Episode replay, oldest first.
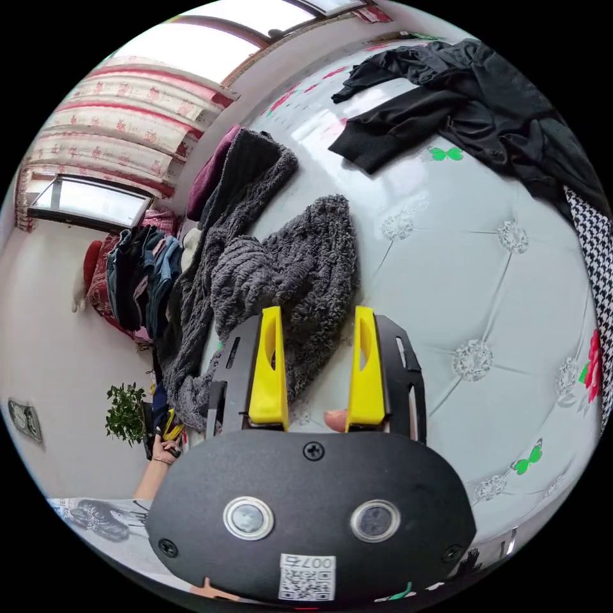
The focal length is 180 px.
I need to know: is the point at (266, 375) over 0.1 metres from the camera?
no
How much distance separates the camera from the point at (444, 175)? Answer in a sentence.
The camera is 0.131 metres from the point at (444, 175).
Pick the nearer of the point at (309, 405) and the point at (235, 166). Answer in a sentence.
That's the point at (309, 405).
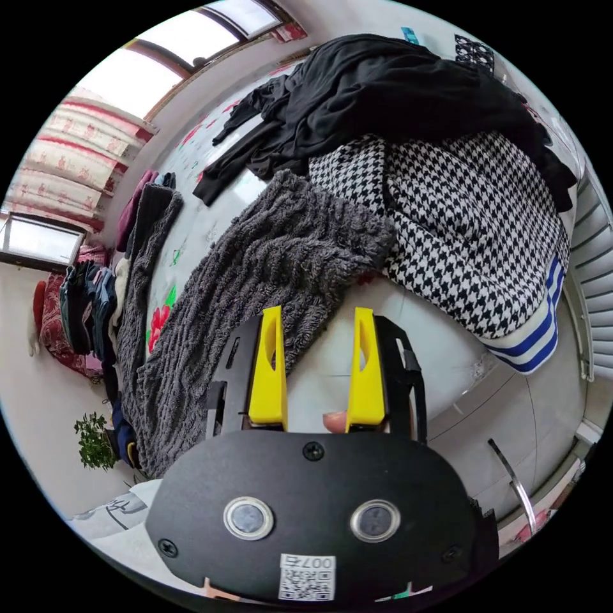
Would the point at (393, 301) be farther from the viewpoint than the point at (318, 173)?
no
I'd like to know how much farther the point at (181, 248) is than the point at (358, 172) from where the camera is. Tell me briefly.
Approximately 0.198 metres.
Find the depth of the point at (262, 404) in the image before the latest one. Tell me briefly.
Maybe 0.064 metres.
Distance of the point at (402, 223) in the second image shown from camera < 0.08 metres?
no
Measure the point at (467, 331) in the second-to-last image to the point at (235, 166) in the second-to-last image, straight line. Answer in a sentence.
The distance is about 0.517 metres.
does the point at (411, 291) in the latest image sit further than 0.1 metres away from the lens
yes
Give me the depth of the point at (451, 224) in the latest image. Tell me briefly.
Depth: 0.131 metres.
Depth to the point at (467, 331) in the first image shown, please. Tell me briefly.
Maybe 0.113 metres.
